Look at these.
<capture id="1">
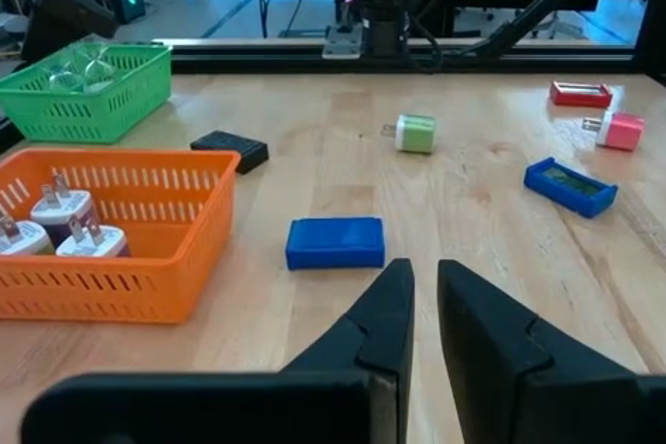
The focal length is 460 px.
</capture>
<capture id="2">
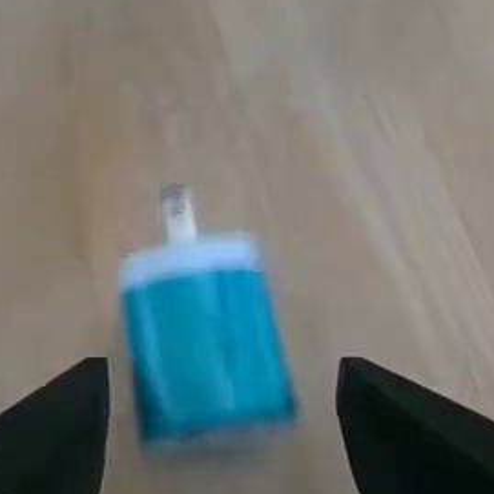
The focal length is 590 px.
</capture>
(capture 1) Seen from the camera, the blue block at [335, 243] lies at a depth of 28.7 centimetres.
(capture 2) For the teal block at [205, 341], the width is 2.7 centimetres.
